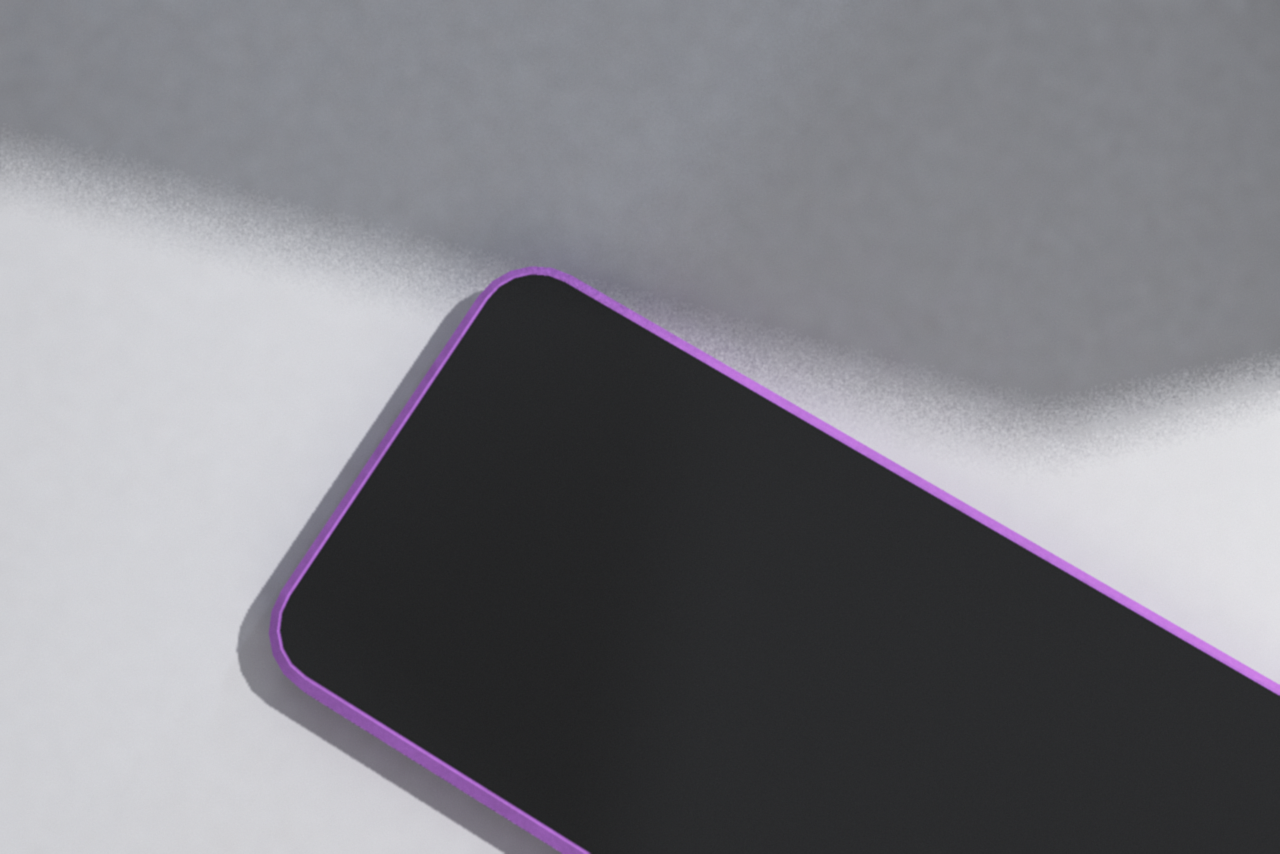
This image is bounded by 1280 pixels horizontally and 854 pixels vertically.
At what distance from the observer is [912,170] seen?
305 millimetres

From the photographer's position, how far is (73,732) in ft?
0.911

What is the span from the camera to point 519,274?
29.0 centimetres

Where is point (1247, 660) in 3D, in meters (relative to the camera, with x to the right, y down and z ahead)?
(0.093, 0.036, 0.284)

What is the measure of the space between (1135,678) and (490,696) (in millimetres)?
96

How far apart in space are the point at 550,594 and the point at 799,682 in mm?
39

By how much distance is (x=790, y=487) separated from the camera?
11.08 inches

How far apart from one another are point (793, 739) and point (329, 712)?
70 millimetres

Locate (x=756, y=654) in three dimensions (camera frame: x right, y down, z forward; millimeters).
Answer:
(17, 34, 274)

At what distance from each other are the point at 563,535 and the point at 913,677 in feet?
0.185

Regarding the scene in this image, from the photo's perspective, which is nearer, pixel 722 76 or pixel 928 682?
pixel 928 682

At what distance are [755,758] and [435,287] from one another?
91 mm

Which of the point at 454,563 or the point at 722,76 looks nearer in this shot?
the point at 454,563

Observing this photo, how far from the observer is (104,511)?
287 mm

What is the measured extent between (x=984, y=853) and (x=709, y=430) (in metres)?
0.075

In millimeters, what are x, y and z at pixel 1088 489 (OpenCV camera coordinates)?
(71, 10, 291)

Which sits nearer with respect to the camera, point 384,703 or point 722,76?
point 384,703

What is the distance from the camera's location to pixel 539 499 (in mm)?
280

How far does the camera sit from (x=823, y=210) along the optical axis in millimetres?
303

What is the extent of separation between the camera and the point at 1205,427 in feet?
0.963

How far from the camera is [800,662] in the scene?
27.4 cm
